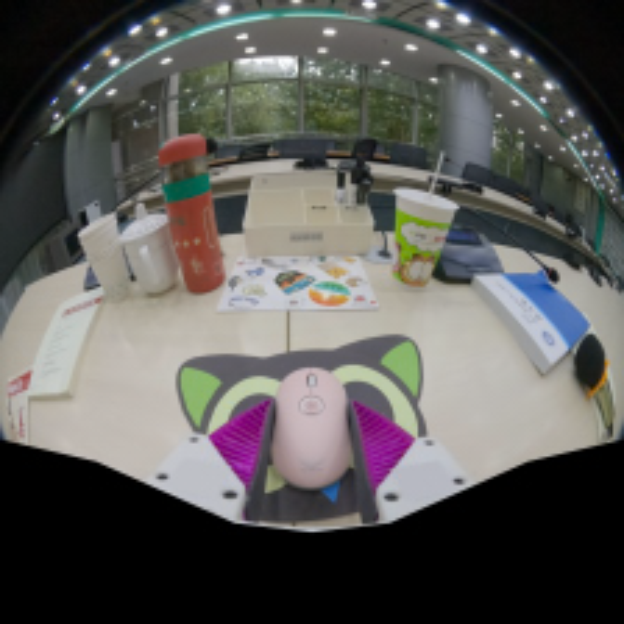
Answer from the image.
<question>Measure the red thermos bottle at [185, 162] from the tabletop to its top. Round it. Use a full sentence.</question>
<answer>As it sits, the red thermos bottle at [185, 162] is 21 centimetres tall.</answer>
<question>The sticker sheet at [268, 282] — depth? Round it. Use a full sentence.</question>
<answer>The sticker sheet at [268, 282] sits 35 centimetres from the camera.</answer>
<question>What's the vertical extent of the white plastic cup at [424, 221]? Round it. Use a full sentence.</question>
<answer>As it sits, the white plastic cup at [424, 221] is 13 centimetres tall.</answer>
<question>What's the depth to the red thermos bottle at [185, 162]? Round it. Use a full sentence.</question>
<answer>The distance from the camera to the red thermos bottle at [185, 162] is 22 centimetres.</answer>
